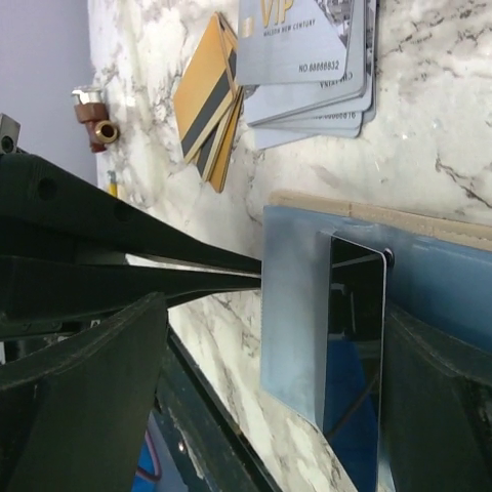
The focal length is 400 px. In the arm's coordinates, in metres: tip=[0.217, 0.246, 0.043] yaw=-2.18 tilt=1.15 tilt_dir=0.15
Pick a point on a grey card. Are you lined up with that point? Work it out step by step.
Grey card: pixel (291, 41)
Going straight down, the gripper lands at: (317, 291)
Gap right in the image ≈ -0.019 m
Gap up in the image ≈ 0.101 m
Image right, in the arm's axes = (cos(yaw), sin(yaw)) = (cos(-2.18), sin(-2.18)) = (-0.572, -0.820)
Image up, in the arm's axes = (-sin(yaw), cos(yaw)) = (0.820, -0.572)
Move = gap right × image right + gap up × image up = -0.019 × (-0.572, -0.820) + 0.101 × (0.820, -0.572) = (0.094, -0.042) m
New position = tip + move = (0.217, 0.246) + (0.094, -0.042) = (0.311, 0.204) m
Distance to move = √(0.094² + (-0.042)²) = 0.103 m
Lined up (within 0.02 m)? 0.103 ≥ 0.02, so no
